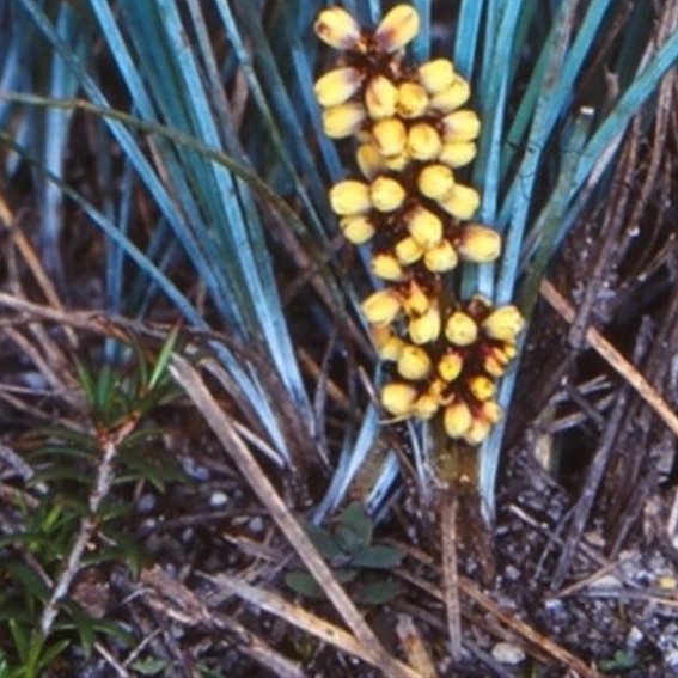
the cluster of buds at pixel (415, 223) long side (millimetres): 66
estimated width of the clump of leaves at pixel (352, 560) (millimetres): 17
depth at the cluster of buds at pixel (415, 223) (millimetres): 418
